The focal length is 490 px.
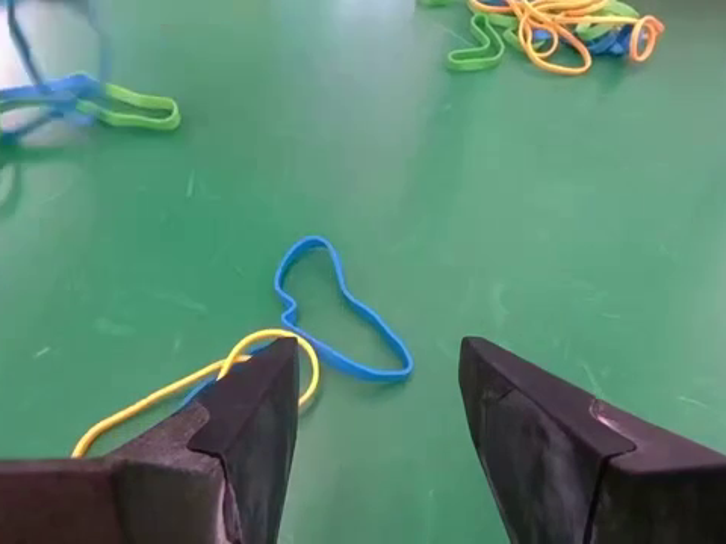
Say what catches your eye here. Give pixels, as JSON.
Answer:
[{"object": "blue band", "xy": [338, 309]}, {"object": "yellow band", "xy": [165, 393]}]

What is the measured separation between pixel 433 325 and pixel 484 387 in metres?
0.095

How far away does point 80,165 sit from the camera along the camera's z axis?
0.762 feet

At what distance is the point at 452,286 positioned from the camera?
0.658 feet

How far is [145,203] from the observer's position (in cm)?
21.9

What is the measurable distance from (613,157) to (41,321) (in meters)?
0.275

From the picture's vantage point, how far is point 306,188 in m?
0.232

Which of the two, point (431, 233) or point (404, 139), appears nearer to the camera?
point (431, 233)

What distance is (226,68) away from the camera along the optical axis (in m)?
0.292

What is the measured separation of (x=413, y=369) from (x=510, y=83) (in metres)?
0.204

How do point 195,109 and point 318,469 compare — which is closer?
point 318,469

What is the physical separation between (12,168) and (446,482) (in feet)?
0.792

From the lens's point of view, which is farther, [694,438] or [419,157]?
[419,157]

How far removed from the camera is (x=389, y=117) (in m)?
0.270

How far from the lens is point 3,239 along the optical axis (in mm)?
201

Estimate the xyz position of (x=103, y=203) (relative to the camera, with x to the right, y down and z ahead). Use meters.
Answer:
(-0.119, -0.032, 0.217)

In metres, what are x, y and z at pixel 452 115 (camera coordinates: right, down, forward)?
(0.049, -0.086, 0.274)

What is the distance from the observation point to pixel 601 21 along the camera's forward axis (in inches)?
12.11
